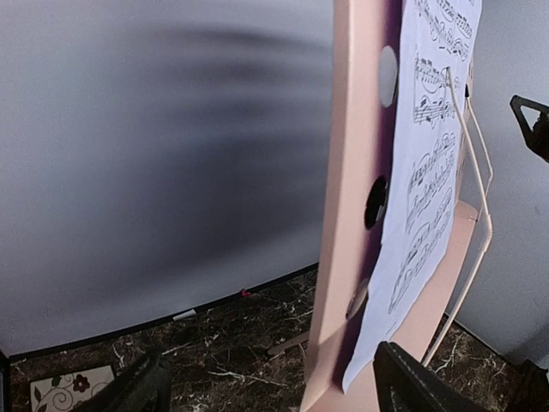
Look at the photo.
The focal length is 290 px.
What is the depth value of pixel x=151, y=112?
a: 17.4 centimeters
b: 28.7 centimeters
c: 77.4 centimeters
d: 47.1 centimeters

d

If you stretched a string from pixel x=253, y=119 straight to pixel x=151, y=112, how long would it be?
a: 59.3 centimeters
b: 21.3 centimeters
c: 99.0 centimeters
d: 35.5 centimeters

b

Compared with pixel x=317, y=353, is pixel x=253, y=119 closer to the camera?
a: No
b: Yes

a

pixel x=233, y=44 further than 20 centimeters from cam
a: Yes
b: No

a

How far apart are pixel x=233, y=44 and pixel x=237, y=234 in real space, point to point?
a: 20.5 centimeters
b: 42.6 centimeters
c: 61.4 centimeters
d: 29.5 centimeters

b

